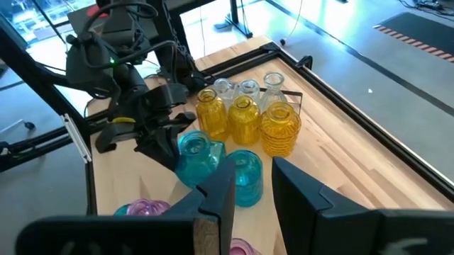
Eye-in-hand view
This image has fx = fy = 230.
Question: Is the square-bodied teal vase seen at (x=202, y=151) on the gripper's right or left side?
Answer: left

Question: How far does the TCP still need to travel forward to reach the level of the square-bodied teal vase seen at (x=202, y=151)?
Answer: 8.9 in

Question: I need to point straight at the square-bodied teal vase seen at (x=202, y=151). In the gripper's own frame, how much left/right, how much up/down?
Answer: left by 2.2 in, then down by 4.1 in

